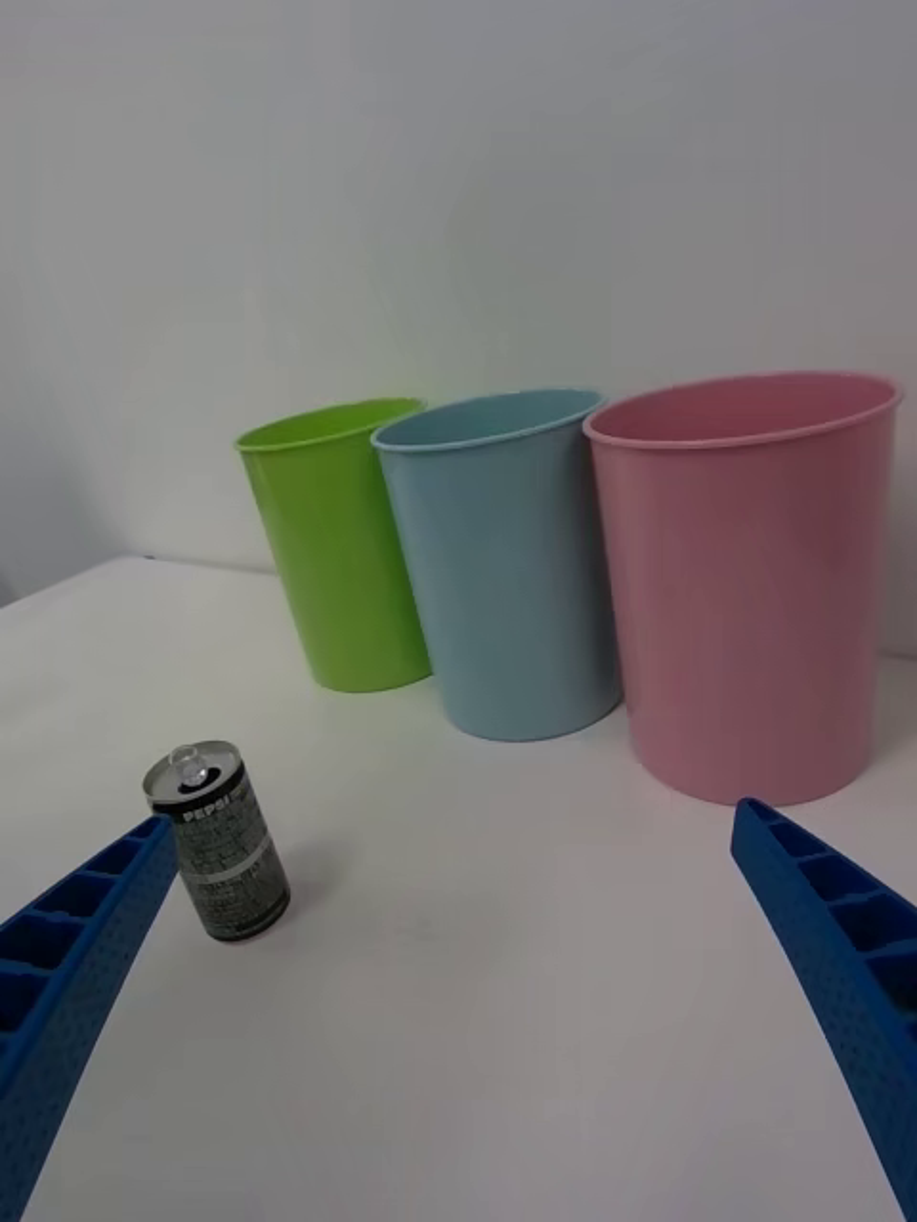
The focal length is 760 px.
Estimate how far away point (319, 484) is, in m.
0.564
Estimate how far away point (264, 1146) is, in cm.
31.2
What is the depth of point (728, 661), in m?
0.400
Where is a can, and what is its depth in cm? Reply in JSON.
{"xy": [228, 860], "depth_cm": 39.7}
